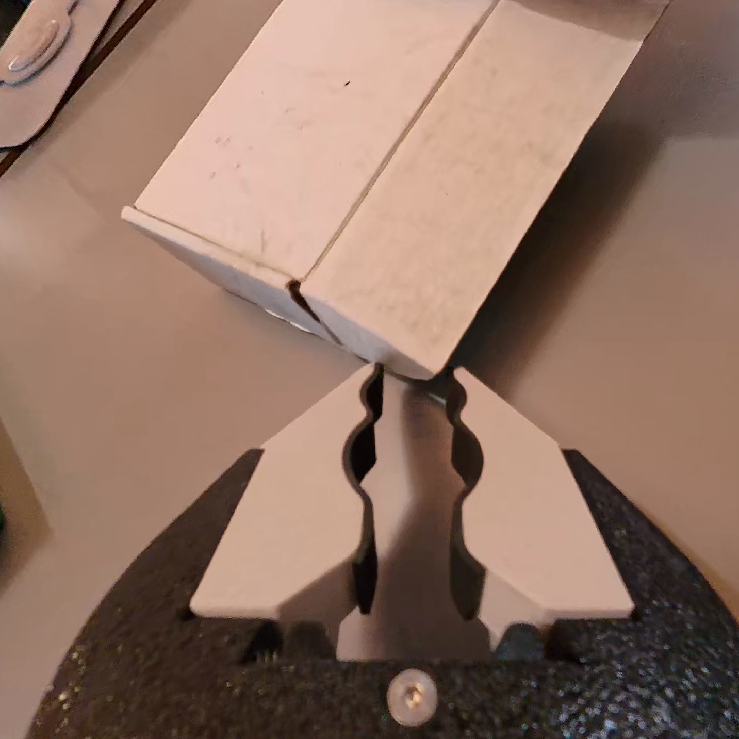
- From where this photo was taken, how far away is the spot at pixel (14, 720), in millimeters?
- Around 182 mm.
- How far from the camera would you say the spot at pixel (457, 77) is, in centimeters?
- Its depth is about 14.6 cm.
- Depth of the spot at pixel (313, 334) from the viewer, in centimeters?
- Its depth is about 19.1 cm.
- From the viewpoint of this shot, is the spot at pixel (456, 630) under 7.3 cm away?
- no
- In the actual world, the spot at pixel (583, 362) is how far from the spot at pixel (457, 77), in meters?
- About 0.104 m, straight-line.
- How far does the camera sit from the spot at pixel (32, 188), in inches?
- It's about 14.6 in away.
